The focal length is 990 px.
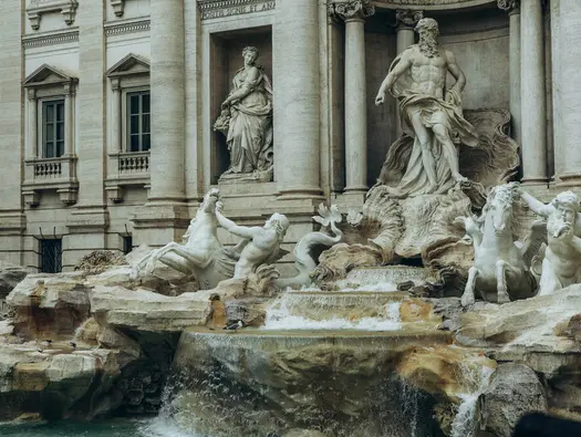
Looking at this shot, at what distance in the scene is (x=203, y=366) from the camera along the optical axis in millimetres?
14358

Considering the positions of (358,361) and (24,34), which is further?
(24,34)

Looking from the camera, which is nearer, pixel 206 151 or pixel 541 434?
pixel 541 434

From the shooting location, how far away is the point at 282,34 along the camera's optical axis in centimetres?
2114

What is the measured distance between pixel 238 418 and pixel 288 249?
22.6ft

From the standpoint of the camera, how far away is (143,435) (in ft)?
48.1

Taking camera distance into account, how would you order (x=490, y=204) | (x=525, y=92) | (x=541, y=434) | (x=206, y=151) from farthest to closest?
(x=206, y=151) > (x=525, y=92) > (x=490, y=204) > (x=541, y=434)

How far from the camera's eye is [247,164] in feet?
72.7

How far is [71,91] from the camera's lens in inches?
1001

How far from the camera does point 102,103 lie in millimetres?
24749

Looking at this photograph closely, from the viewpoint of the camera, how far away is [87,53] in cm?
2500

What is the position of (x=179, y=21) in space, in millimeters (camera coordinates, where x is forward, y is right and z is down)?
(22675, -2537, -4517)

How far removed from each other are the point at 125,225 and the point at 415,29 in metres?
8.59

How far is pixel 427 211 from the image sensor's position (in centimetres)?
1904

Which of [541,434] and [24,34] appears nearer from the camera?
[541,434]

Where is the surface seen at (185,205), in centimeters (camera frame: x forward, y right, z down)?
(2252, -239, -30)

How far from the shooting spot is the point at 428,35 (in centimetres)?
1996

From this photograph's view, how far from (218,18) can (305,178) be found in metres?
4.56

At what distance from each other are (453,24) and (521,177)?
424 centimetres

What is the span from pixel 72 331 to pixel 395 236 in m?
6.35

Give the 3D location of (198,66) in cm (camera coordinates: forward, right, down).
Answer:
(2266, -210, -347)

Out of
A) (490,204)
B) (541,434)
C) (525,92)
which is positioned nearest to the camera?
(541,434)

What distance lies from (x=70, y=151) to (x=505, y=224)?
1389cm
